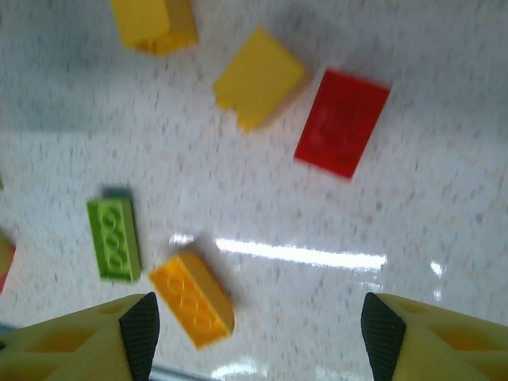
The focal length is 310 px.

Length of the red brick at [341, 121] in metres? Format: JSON {"answer_m": 0.046}
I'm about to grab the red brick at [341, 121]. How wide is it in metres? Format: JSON {"answer_m": 0.031}
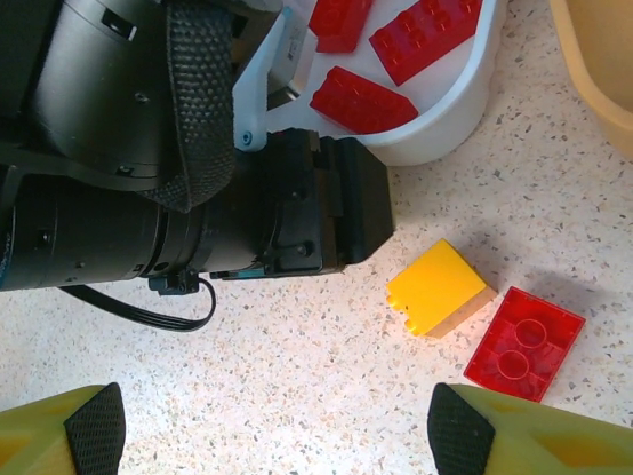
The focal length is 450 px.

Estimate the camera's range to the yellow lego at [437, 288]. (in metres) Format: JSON {"answer_m": 0.217}
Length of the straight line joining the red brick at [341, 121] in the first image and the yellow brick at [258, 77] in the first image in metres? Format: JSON {"answer_m": 0.046}
